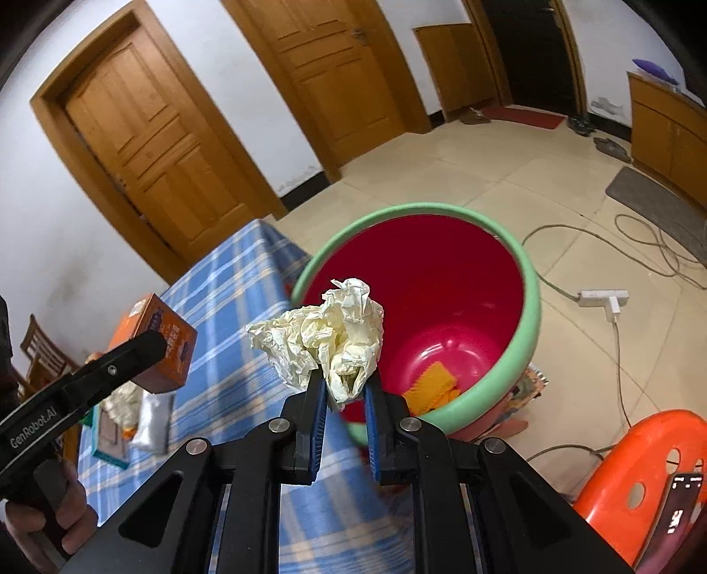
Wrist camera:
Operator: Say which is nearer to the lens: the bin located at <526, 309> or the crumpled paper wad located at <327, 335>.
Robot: The crumpled paper wad, by the look of it.
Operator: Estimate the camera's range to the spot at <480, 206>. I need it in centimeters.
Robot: Maybe 103.5 cm.
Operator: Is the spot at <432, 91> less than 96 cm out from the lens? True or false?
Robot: false
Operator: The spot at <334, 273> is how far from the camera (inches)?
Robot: Its depth is about 12.6 in.
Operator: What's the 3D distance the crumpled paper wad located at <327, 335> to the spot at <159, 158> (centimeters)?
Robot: I get 200.7 cm.
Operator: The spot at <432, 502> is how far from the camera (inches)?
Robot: About 1.8 in from the camera.
